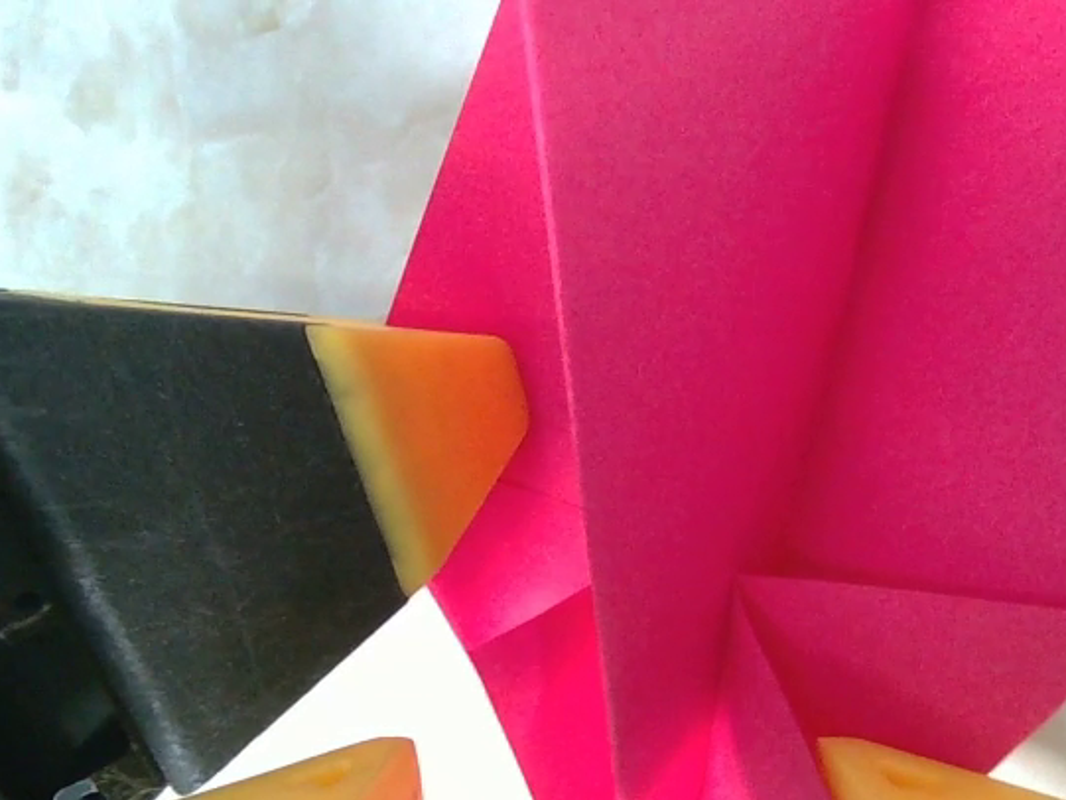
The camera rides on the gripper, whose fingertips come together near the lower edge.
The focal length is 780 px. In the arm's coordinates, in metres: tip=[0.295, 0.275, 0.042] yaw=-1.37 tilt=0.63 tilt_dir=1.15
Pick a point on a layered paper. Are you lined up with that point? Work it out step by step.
Layered paper: at (808, 395)
Going straight down, the gripper lands at: (636, 758)
Offset right in the image ~ 0.016 m
Offset up in the image ~ 0.046 m
Image right, in the arm's axes = (cos(yaw), sin(yaw)) = (cos(-1.37), sin(-1.37)) = (0.199, -0.980)
Image up, in the arm's axes = (-sin(yaw), cos(yaw)) = (0.980, 0.199)
Move = offset right * image right + offset up * image up = 0.016 * (0.199, -0.980) + 0.046 * (0.980, 0.199) = (0.048, -0.007) m
Goal = tip + move = (0.295, 0.275) + (0.048, -0.007) = (0.343, 0.268) m
Length of the move = sqrt(0.048**2 + (-0.007)**2) = 0.049 m
Lined up (within 0.02 m)? 0.049 >= 0.02, so no
